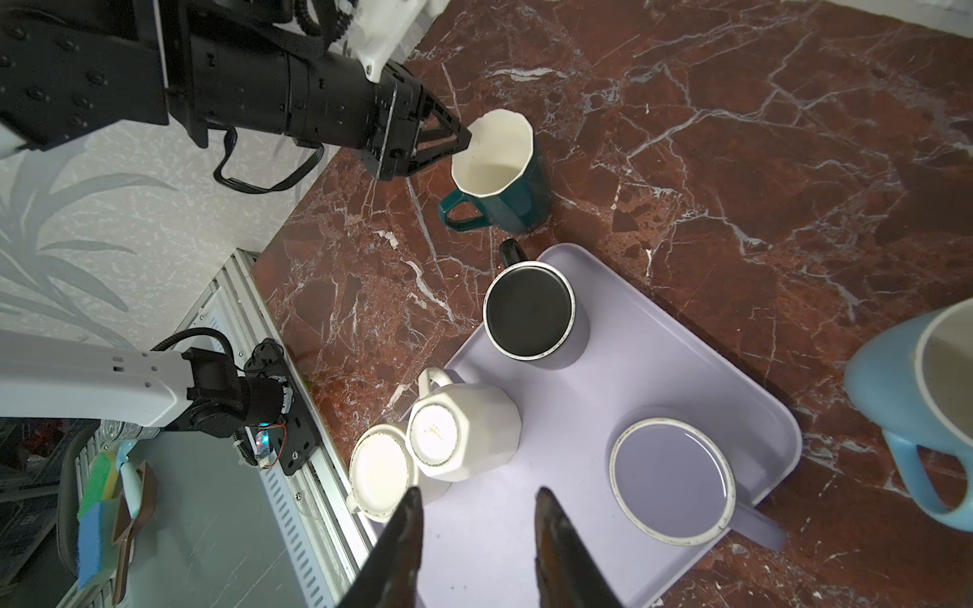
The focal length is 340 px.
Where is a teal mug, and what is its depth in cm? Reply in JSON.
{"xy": [504, 210], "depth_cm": 34.3}
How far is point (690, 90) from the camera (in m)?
0.367
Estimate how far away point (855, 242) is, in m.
0.284
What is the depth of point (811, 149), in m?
0.311
